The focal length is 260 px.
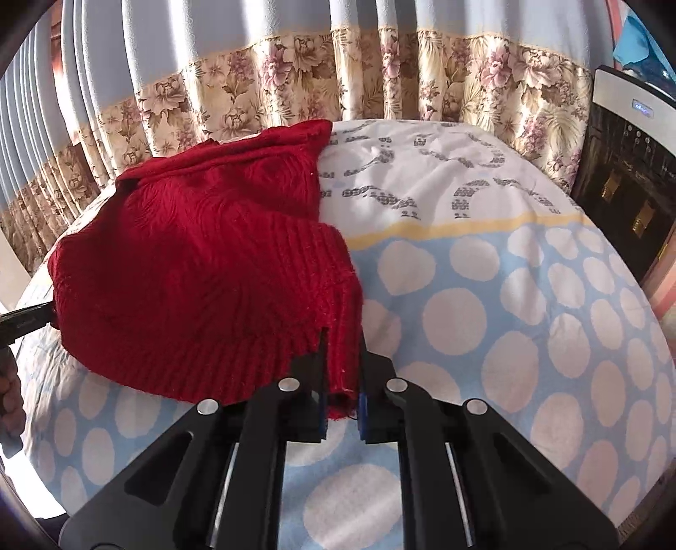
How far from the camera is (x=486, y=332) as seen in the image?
141mm

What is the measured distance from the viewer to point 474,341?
0.139 m

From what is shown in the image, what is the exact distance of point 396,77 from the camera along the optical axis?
1.712 feet

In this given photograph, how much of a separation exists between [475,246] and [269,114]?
66.9 centimetres

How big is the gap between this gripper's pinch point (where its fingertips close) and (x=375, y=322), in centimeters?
3.5

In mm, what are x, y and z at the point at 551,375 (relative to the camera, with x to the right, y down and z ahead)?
(132, 65, 111)

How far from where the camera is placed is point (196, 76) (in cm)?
49.1

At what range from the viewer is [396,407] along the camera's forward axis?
2.74 inches

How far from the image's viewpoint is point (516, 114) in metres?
0.463

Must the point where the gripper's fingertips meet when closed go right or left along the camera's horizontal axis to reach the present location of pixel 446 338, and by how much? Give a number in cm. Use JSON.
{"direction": "right", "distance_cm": 6.4}

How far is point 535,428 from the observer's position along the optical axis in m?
0.092

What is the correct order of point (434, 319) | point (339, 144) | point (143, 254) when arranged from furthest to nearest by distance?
1. point (339, 144)
2. point (143, 254)
3. point (434, 319)

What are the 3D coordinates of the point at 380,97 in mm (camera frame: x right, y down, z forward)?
(118, -478, 599)

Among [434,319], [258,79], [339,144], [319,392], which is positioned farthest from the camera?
[258,79]

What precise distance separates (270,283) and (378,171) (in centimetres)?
21.2

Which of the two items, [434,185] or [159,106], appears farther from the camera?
[159,106]

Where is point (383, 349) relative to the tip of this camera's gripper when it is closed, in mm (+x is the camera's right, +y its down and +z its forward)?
(25, 9, 14)

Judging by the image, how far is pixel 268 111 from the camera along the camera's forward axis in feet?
2.044

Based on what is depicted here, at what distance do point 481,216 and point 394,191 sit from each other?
9.6cm

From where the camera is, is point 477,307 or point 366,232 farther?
point 366,232

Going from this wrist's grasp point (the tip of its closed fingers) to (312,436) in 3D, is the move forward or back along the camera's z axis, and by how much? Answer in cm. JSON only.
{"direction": "back", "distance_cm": 6.5}

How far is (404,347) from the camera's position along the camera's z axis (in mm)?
143

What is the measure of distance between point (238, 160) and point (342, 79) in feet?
1.458

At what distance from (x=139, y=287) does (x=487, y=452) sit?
248mm

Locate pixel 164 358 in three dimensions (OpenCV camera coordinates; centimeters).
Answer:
(-11.0, 5.6, 13.3)

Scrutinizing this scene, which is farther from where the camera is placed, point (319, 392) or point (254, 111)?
point (254, 111)

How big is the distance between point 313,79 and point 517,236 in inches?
28.45
